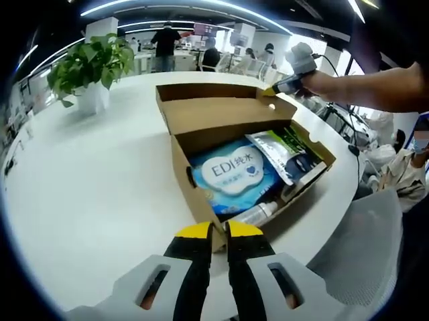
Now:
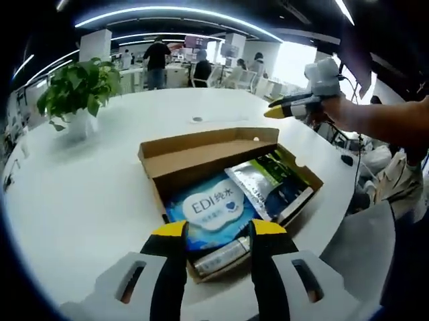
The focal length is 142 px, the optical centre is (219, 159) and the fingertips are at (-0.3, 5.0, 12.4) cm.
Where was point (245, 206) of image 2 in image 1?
[264, 172]
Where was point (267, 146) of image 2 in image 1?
[283, 120]
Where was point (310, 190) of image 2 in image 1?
[323, 165]
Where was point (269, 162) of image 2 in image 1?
[284, 135]
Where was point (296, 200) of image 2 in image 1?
[312, 170]
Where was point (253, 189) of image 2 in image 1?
[273, 155]
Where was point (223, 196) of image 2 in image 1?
[243, 160]
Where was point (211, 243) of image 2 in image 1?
[231, 208]
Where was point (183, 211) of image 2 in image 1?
[202, 174]
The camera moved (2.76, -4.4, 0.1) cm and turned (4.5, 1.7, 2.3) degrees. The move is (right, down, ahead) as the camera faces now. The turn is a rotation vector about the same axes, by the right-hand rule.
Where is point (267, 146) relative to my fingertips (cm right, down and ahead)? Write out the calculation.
Match in image 1: (283, 120)
Lens distortion: too large to triangulate
Depth ≈ 31.2 cm
Right of the camera ≈ 11.1 cm
Down from the camera ≈ -3.0 cm
Offset = (right, down, depth) - fingertips = (11.1, -3.0, 31.2) - (-0.3, 5.0, 12.4) = (11.4, -8.0, 18.8) cm
Between the fingers? no
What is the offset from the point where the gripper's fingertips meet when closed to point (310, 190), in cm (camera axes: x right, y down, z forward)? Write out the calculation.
Match in image 1: (323, 165)
Lens distortion: too large to triangulate
Depth ≈ 25.0 cm
Right of the camera ≈ 19.1 cm
Down from the camera ≈ 6.7 cm
Offset = (right, down, depth) - fingertips = (19.1, 6.7, 25.0) - (-0.3, 5.0, 12.4) = (19.4, 1.7, 12.6) cm
Between the fingers? no
